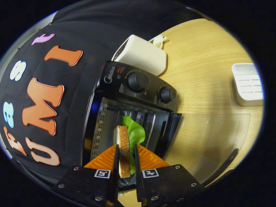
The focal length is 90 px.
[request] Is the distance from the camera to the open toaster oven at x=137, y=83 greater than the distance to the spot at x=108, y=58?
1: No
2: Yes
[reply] 1
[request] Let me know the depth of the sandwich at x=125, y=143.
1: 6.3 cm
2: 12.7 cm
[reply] 2
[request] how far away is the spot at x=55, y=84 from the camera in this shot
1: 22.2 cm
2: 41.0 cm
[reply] 2
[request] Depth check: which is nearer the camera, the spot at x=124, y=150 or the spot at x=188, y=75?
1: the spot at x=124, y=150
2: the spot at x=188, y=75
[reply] 1
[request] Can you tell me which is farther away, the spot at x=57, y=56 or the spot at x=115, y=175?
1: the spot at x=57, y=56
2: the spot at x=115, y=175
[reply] 1
